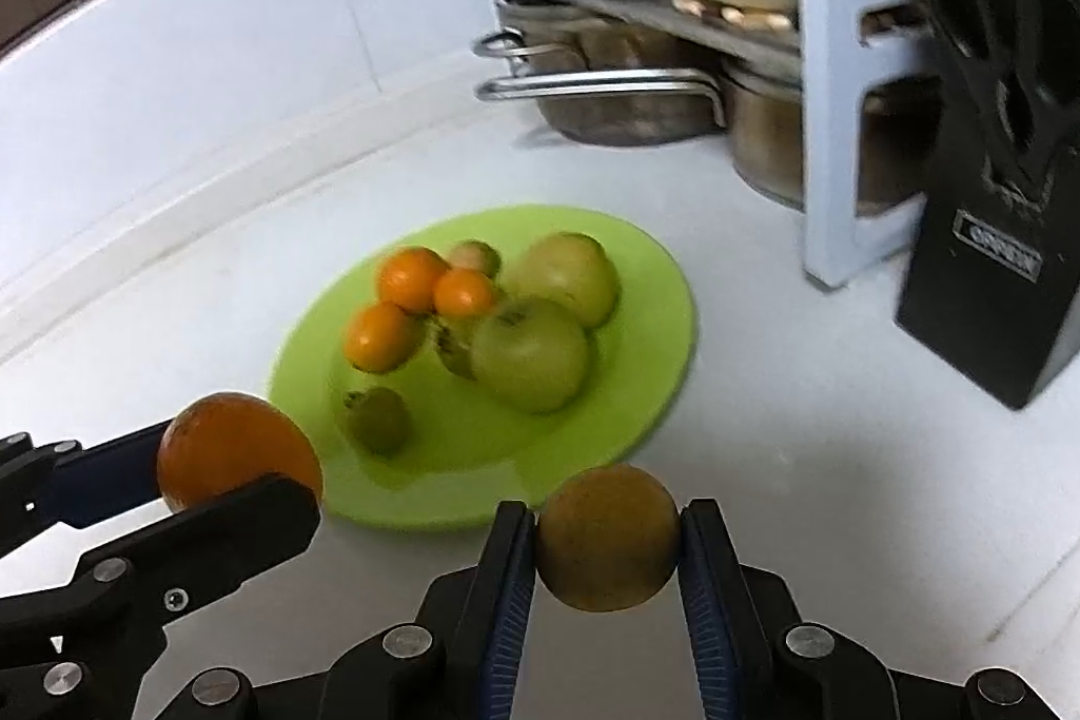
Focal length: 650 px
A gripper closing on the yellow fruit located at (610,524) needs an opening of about 25 millimeters.
